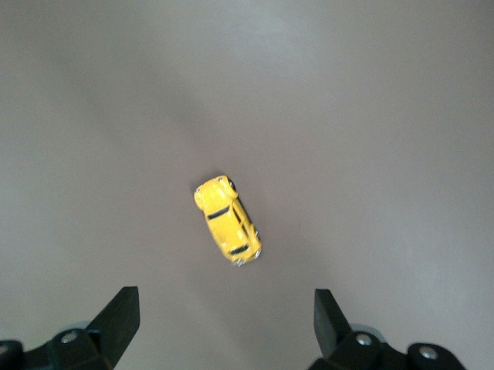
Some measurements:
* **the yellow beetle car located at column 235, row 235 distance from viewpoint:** 34 centimeters
